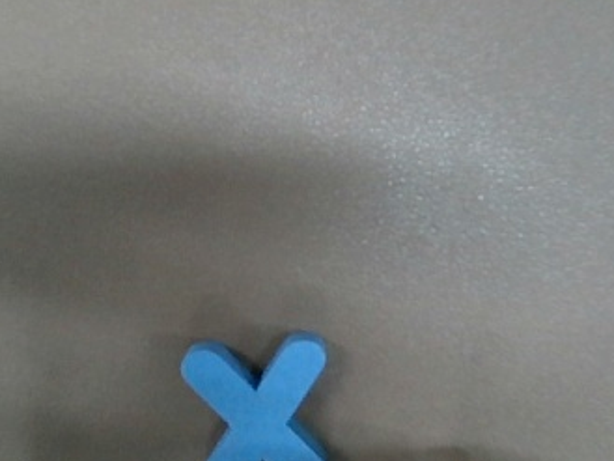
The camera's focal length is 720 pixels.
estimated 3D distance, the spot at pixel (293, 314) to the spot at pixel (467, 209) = 4.1 centimetres
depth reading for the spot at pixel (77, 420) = 14.8 centimetres
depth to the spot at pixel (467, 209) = 14.8 centimetres
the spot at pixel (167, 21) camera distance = 14.2 centimetres
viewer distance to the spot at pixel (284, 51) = 14.3 centimetres
